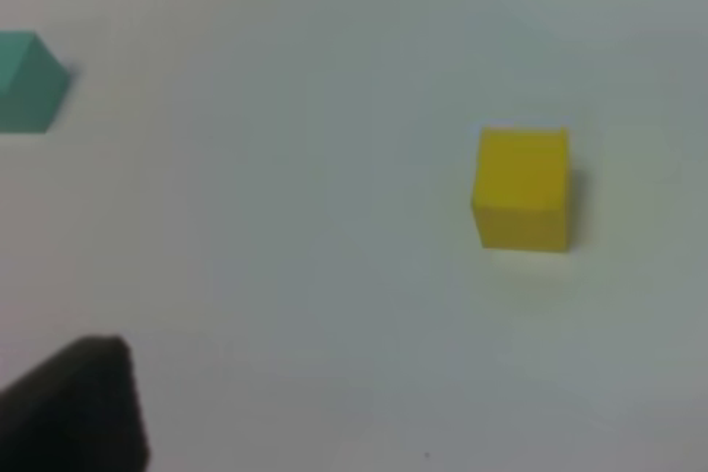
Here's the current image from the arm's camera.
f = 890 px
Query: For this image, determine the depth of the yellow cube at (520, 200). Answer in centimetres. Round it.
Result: ~38cm
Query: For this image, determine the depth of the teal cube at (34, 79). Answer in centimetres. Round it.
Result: ~47cm
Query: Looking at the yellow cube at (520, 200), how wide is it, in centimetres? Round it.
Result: ~4cm
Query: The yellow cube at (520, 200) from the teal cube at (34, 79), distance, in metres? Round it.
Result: ~0.27m
